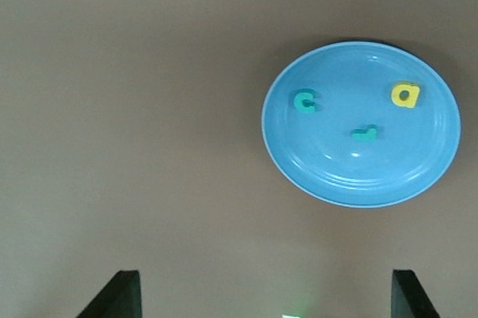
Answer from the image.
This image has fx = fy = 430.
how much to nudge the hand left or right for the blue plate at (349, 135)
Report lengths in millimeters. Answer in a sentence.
In the left-right direction, the blue plate at (349, 135) is displaced from the claw by 68 millimeters to the right.
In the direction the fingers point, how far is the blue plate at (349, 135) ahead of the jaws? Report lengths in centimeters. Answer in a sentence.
Counting only the direction the gripper points, the blue plate at (349, 135) is ahead of the jaw tips by 29.5 centimeters.
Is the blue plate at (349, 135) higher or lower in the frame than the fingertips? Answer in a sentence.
In the frame, the blue plate at (349, 135) appears higher than the fingertips.
